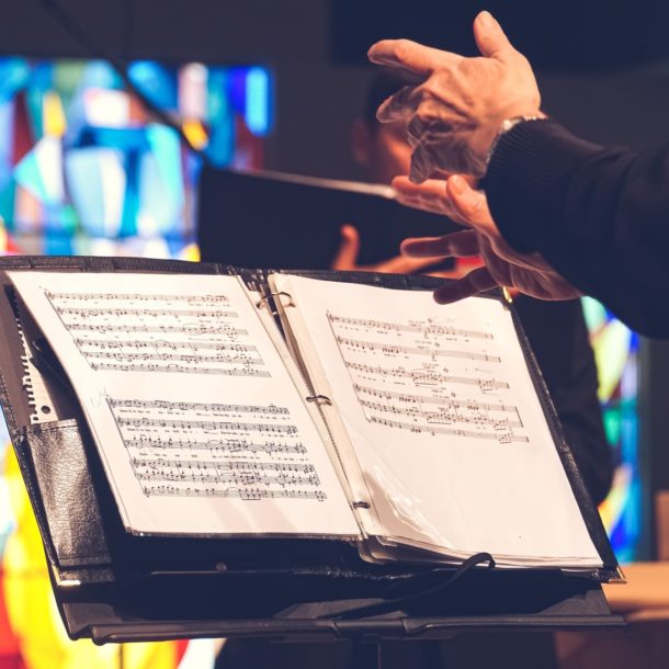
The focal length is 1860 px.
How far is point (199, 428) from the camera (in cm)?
141.8
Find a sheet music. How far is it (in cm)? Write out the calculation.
Position in the image: (189, 404)
Endpoints: (37, 272), (347, 535)
Span in pixels = √((347 - 37)² + (535 - 272)²) = 407 px
True span ≈ 31.2 cm
Depth = focal length × true span / span in pixels = 1860 × 31.2 / 407 = 142.6 cm
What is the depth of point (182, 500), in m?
1.376
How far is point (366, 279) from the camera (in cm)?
159.9
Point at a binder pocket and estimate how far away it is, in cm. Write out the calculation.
Position in the image: (64, 495)
Endpoints: (44, 423), (104, 579)
Span in pixels = √((104 - 44)² + (579 - 423)²) = 167 px
True span ≈ 12.7 cm
Depth = focal length × true span / span in pixels = 1860 × 12.7 / 167 = 141.4 cm
